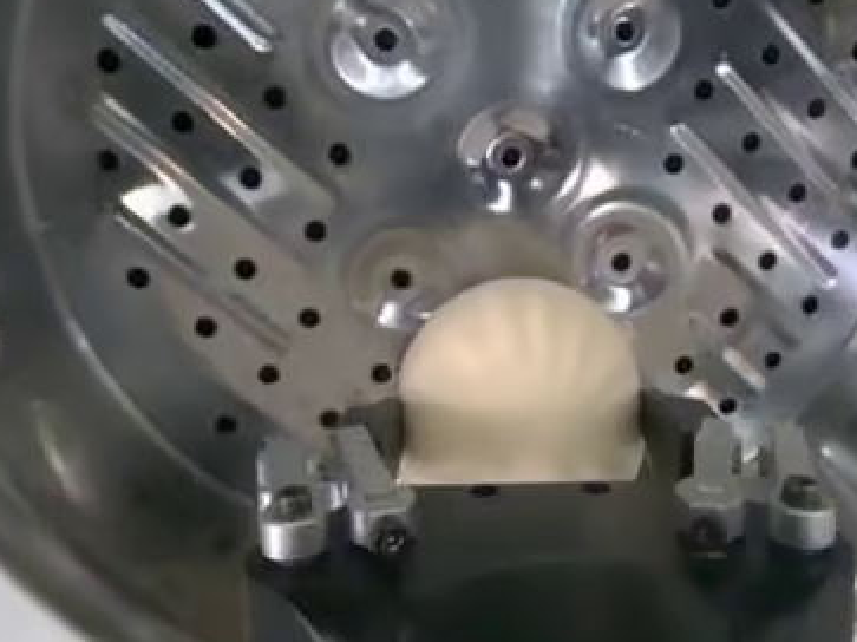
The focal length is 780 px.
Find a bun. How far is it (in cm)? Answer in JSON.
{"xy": [518, 378], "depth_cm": 23.4}
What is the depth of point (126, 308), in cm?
23.3
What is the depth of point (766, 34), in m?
0.246
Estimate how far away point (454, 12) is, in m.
0.228
